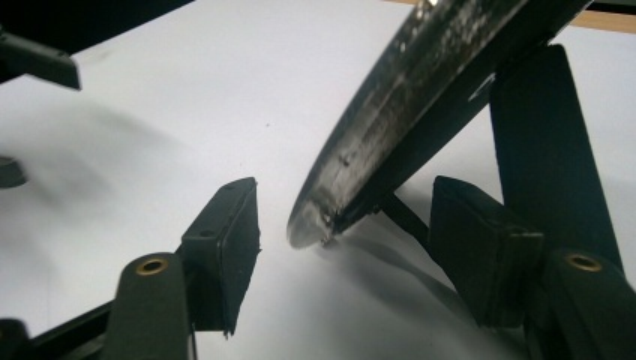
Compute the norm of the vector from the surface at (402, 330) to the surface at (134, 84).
A string stretched from the surface at (402, 330) to the surface at (134, 84) would measure 321 mm.

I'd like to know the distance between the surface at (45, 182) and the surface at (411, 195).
As the crow flies, the surface at (45, 182) to the surface at (411, 195) is 257 mm.

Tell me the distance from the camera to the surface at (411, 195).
The surface at (411, 195) has a depth from the camera of 193 mm.

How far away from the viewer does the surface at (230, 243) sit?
The depth of the surface at (230, 243) is 73 mm.

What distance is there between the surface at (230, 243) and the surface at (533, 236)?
Measured point to point, the surface at (230, 243) and the surface at (533, 236) are 63 mm apart.

